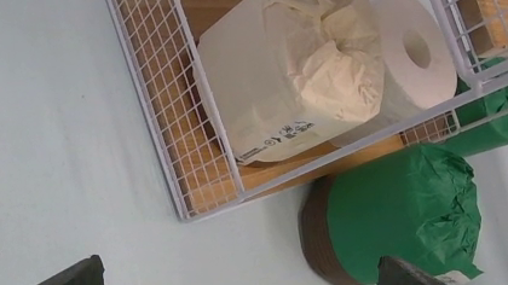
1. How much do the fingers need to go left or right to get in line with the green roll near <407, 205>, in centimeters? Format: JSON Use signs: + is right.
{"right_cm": 12.3}
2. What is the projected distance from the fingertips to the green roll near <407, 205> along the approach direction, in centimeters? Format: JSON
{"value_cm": 14.1}
